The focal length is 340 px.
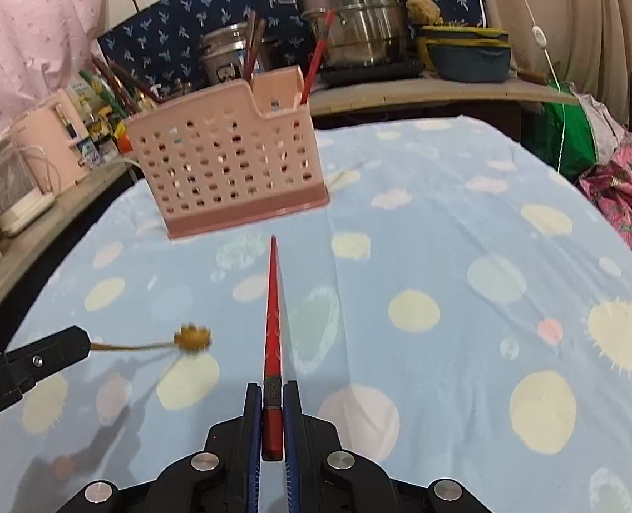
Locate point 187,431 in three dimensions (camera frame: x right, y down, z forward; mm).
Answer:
(-75, 103, 176)

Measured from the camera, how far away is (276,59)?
3.122ft

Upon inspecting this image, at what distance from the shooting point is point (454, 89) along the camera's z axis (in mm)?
674

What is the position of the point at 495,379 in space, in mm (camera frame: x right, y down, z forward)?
(103, 64, 167)

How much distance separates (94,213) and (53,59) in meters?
0.850

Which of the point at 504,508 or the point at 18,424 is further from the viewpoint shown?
the point at 18,424

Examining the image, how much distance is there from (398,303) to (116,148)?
1.039 meters

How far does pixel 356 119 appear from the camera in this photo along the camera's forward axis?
72.9 cm

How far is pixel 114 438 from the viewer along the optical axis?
0.175 meters

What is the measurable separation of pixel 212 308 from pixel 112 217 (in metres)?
0.351

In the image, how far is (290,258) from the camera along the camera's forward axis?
0.960 feet

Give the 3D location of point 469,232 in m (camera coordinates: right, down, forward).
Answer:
(0.131, -0.024, 0.275)

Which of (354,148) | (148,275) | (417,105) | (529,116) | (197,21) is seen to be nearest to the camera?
(148,275)

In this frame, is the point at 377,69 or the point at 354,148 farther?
the point at 377,69

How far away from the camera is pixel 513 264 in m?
0.235

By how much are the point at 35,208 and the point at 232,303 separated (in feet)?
2.086

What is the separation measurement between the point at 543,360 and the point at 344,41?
0.888 meters

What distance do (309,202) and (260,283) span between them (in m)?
0.125

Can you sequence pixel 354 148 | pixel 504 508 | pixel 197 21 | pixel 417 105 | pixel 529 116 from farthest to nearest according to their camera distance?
pixel 197 21 → pixel 529 116 → pixel 417 105 → pixel 354 148 → pixel 504 508

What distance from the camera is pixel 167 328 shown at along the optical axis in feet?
0.832

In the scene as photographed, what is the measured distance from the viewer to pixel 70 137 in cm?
68.6

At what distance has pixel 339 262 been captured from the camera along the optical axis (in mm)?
276

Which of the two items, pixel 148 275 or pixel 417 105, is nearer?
pixel 148 275
